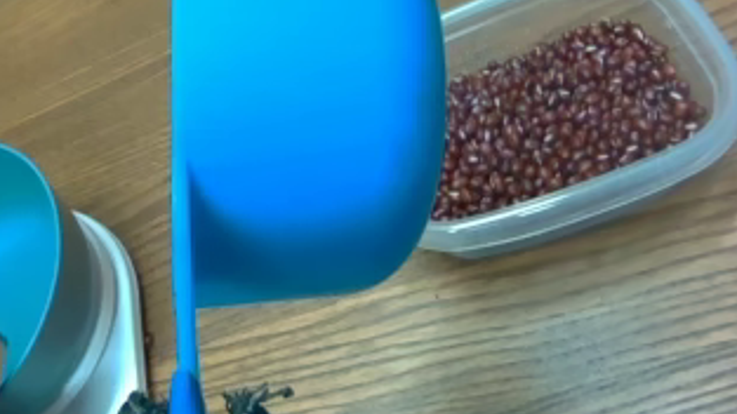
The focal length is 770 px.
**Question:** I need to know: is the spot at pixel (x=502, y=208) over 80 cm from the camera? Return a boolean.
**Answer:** False

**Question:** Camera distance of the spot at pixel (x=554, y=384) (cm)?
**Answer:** 37 cm.

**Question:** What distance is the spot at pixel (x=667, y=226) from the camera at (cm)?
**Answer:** 39 cm.

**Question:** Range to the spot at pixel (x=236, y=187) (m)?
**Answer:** 0.10 m.

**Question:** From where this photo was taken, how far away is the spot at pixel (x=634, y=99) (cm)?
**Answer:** 37 cm.

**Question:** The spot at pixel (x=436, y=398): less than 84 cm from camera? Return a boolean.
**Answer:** True

